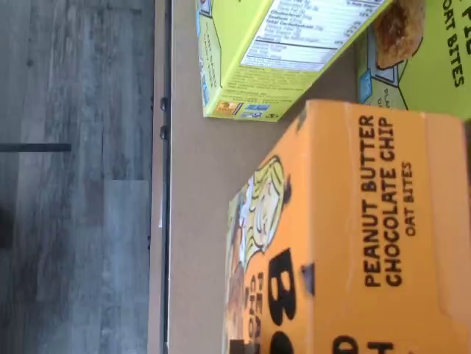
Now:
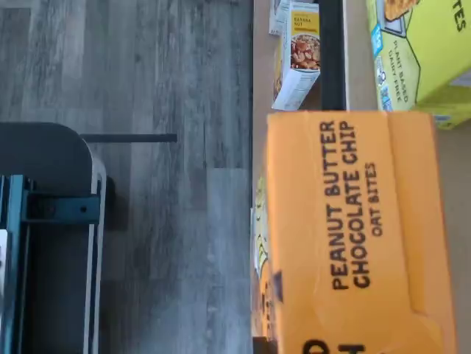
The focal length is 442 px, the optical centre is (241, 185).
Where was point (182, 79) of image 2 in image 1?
[78, 86]
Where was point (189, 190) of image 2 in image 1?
[84, 203]
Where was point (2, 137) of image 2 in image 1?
out of view
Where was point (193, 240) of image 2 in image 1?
[87, 256]
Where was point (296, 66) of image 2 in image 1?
hidden
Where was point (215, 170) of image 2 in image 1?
[113, 182]
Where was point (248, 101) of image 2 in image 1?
[150, 111]
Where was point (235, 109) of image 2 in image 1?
[137, 119]
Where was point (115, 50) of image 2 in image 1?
[5, 54]
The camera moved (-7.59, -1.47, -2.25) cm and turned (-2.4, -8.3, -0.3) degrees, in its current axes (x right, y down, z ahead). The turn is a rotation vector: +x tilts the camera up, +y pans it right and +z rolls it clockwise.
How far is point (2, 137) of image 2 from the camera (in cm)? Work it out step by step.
In image 1: out of view, so can't triangulate
Depth by eye ≈ 69.0 cm
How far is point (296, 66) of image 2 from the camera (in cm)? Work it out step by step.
In image 1: hidden, so can't triangulate
Depth by eye ≈ 78.9 cm
